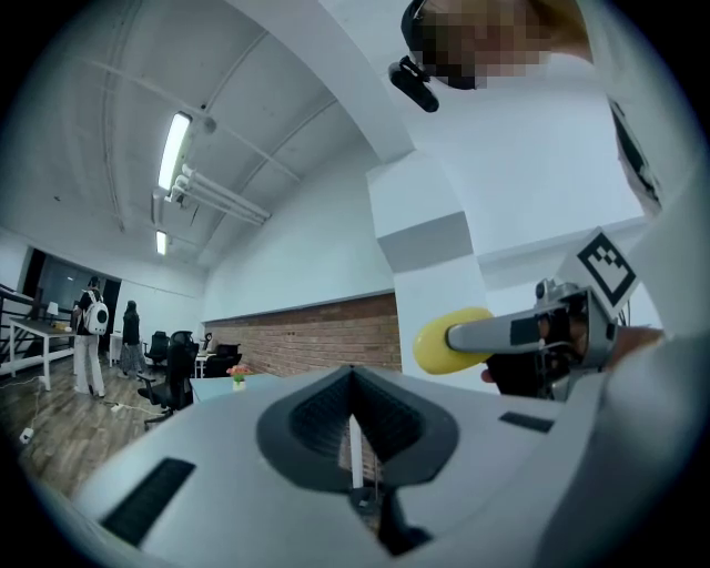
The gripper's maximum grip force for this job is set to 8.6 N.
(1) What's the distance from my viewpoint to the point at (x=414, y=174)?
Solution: 74.8 centimeters
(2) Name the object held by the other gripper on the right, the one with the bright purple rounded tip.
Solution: The rounded tip is yellow, not purple; its exact identity is unclear.
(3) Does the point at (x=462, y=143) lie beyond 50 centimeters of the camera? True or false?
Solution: true
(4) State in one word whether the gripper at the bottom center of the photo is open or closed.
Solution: Closed
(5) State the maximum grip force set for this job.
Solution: The maximum grip force is set to 8.6 N.
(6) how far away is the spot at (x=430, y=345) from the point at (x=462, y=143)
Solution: 151.5 centimeters
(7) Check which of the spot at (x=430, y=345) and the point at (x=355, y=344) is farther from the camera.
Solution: the point at (x=355, y=344)
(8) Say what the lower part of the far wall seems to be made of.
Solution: Brick
